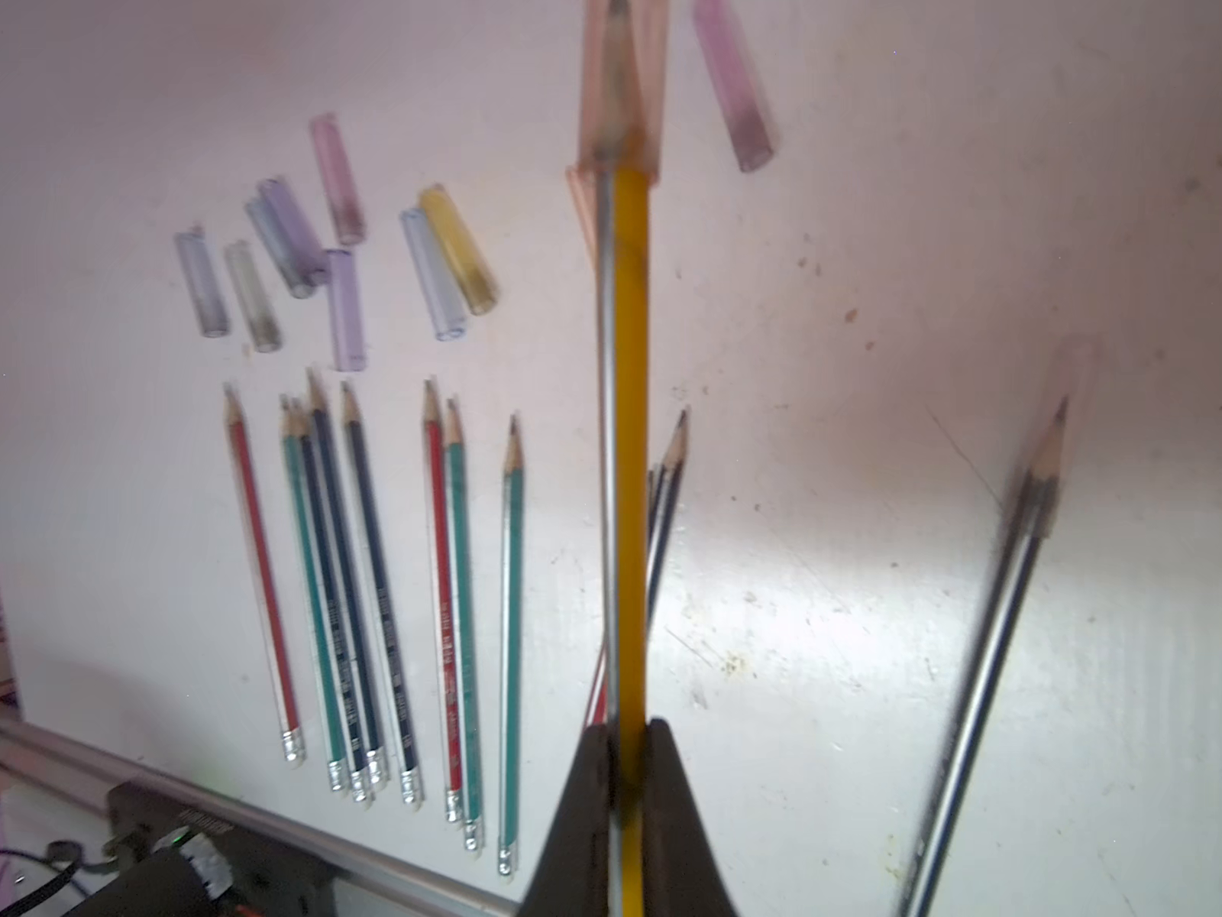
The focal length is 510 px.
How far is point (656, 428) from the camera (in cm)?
17.9
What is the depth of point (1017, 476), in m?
0.14
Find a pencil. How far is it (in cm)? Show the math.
Pixel: (292, 743)
Edge pixels: (230, 387), (296, 765)
Span in the image = sqrt((296 - 230)^2 + (765 - 387)^2) = 384 px
True span ≈ 18.5 cm
Distance from the camera = focal length * true span / span in the image = 510 * 18.5 / 384 = 24.6 cm
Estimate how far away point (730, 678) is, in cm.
17.8
